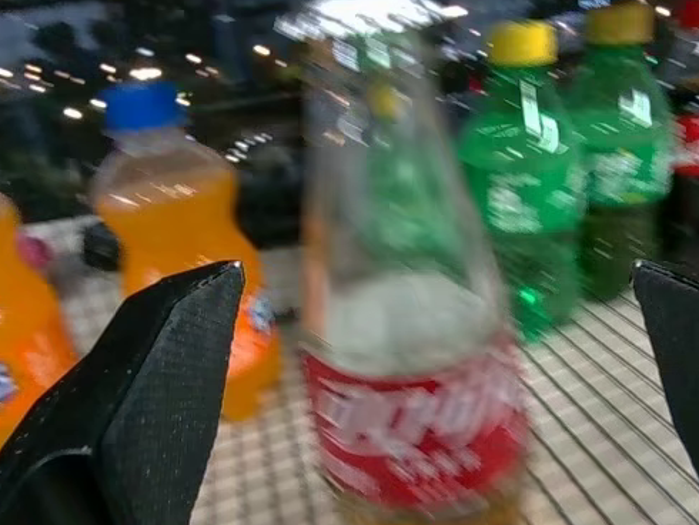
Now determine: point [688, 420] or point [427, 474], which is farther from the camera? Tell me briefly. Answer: Point [427, 474] is the farther one.
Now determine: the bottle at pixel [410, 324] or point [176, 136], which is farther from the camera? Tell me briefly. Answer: Point [176, 136] is the farther one.
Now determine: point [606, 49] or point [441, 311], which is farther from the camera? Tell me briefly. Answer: Point [606, 49] is the farther one.
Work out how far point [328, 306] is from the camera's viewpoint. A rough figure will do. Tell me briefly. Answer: I'd estimate 14 centimetres.
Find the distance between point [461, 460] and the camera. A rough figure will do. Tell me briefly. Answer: About 13 centimetres.
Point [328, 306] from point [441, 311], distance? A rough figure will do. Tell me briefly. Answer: approx 3 centimetres
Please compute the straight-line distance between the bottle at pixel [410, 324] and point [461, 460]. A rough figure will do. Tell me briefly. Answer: They're about 3 centimetres apart.
